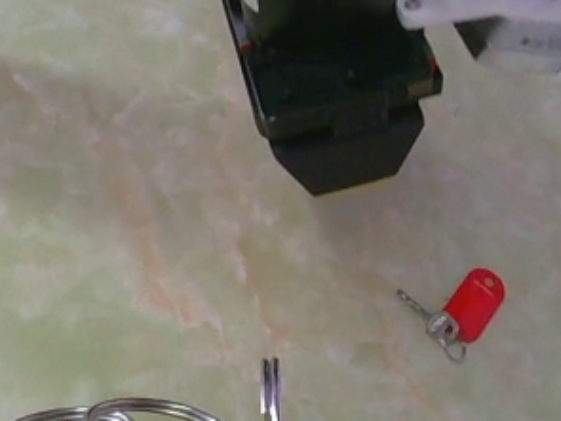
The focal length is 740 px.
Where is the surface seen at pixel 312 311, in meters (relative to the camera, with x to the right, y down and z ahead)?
(0.015, 0.048, 0.358)

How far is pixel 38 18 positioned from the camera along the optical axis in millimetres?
419

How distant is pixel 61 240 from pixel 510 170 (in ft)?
0.860

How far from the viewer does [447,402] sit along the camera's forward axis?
0.349 m

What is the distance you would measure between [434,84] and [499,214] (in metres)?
0.186

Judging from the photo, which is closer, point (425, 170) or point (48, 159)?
point (48, 159)

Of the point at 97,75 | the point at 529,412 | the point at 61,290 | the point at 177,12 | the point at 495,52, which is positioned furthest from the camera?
the point at 177,12

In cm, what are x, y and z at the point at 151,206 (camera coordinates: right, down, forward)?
(-6.4, -0.2, 36.8)

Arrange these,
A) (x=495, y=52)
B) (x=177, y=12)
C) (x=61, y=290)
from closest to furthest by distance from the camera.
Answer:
(x=495, y=52) → (x=61, y=290) → (x=177, y=12)

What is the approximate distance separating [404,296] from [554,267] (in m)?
0.096

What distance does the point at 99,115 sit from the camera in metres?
0.391

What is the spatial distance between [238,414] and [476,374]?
4.71 inches

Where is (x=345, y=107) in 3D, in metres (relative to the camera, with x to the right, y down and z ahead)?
(0.022, -0.035, 0.253)

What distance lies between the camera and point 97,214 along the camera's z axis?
0.358 m

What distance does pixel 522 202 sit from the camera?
17.03 inches

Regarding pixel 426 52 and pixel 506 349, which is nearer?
pixel 426 52

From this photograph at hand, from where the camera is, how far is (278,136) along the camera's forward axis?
254mm

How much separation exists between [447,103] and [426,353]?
17.3 cm

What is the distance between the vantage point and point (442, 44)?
0.496 meters

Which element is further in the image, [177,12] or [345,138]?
[177,12]

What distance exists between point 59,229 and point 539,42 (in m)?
0.225

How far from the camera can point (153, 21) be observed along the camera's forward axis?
440 mm

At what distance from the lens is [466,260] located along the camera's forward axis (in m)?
0.399
